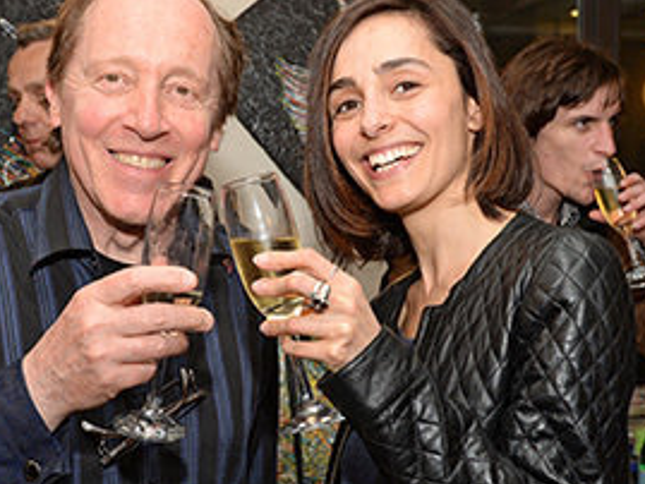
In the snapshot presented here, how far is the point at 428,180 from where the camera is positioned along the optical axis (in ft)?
5.07

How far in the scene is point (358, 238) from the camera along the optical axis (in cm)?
183

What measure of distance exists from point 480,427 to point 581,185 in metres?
1.42

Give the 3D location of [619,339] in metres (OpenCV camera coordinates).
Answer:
(0.36, 0.12, 1.36)

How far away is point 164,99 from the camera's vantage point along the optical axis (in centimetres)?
145

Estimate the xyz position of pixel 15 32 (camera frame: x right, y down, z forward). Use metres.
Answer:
(-0.80, -0.55, 2.93)

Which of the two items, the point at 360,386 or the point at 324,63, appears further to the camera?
the point at 324,63

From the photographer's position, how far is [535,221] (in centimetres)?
152

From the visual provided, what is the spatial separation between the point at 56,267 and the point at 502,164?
633mm

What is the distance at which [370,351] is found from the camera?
1.18 metres

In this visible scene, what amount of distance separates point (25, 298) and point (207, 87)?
0.37 meters

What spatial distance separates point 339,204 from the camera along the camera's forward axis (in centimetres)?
181

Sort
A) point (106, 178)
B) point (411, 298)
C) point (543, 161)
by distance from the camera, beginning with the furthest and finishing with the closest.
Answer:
1. point (543, 161)
2. point (411, 298)
3. point (106, 178)

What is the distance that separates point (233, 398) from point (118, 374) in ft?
1.37

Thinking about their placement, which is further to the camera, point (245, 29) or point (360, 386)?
point (245, 29)

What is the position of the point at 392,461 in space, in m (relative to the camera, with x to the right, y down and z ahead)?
(0.07, 0.24, 1.21)

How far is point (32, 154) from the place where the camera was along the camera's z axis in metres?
2.87

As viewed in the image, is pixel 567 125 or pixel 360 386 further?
pixel 567 125

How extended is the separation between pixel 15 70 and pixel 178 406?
71.5 inches

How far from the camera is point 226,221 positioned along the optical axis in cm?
125

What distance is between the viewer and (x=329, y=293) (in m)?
1.17

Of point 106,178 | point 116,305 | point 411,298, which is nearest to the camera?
point 116,305

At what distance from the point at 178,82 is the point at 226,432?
461mm
